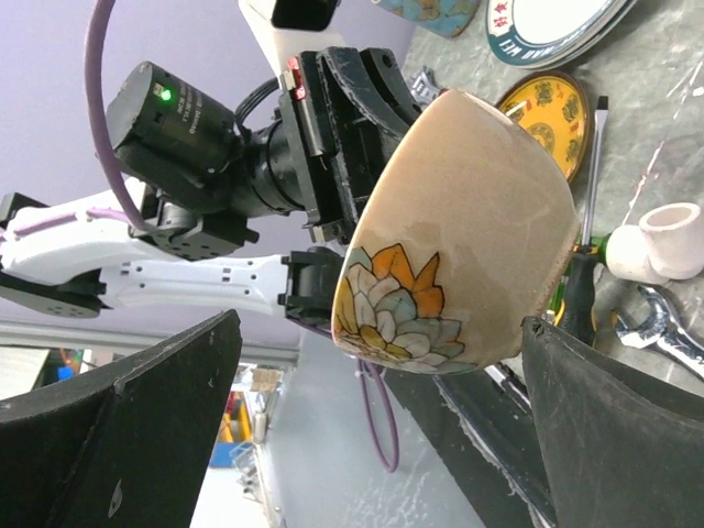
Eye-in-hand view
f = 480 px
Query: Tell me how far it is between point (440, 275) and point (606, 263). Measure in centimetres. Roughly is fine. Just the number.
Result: 23
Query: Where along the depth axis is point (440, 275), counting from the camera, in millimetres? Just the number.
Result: 144
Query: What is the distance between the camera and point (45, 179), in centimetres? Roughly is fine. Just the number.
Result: 73
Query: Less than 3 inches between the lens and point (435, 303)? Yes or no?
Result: no
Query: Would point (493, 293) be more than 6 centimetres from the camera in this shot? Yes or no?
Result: yes
